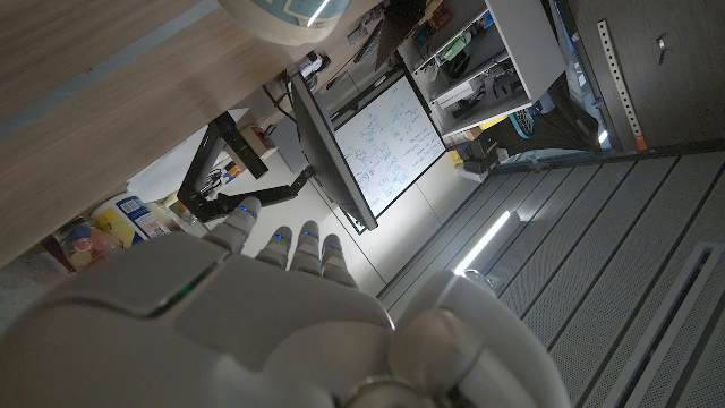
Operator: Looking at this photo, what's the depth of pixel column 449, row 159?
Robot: Approx. 2.65m
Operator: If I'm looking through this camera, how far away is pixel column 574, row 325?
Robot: Approx. 1.28m
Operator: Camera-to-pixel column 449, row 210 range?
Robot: Approx. 2.68m
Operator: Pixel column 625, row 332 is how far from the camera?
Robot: Approx. 1.14m
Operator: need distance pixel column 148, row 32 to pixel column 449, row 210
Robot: Approx. 2.72m
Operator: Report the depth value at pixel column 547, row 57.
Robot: Approx. 1.70m
